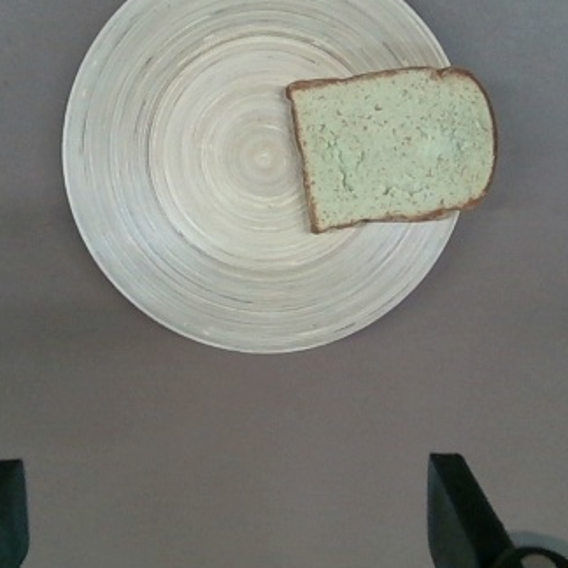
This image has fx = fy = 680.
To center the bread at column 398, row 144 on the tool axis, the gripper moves 10 centimetres right and 8 centimetres up.
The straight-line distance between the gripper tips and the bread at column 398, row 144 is 36 centimetres.
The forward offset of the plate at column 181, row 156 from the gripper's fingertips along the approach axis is 38 centimetres.
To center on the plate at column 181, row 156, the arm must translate left.
